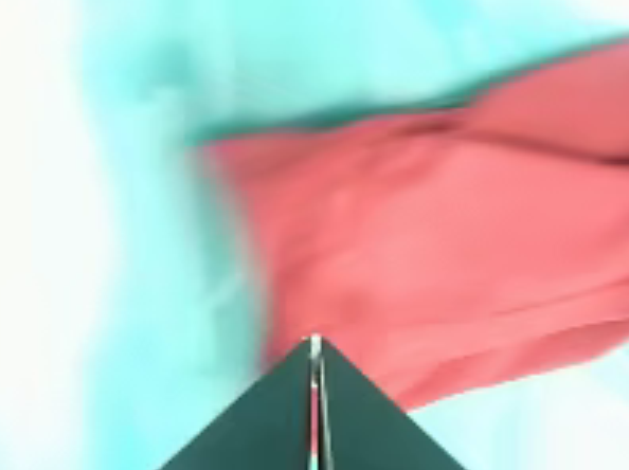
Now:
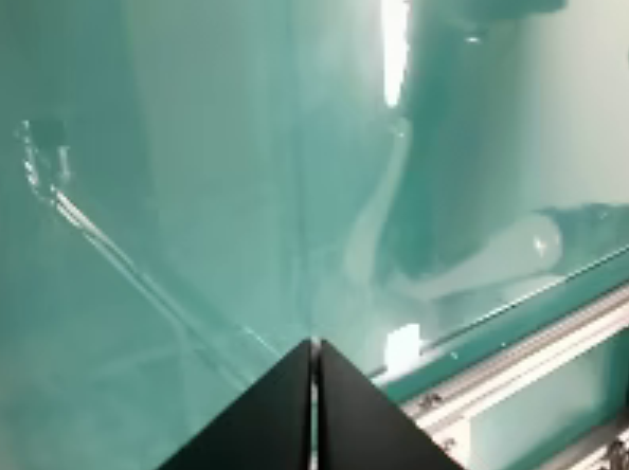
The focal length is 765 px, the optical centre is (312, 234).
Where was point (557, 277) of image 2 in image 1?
out of view
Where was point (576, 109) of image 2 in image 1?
out of view
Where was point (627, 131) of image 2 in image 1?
out of view
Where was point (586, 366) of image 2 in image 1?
out of view
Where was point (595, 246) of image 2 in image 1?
out of view
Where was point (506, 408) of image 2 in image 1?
out of view
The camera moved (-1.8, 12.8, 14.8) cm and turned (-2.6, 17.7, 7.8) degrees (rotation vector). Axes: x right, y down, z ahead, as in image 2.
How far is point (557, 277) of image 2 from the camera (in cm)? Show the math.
Same point in image 1: out of view, so can't triangulate
Depth ≈ 49.9 cm
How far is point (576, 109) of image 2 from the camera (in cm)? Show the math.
Same point in image 1: out of view, so can't triangulate
Depth ≈ 44.9 cm
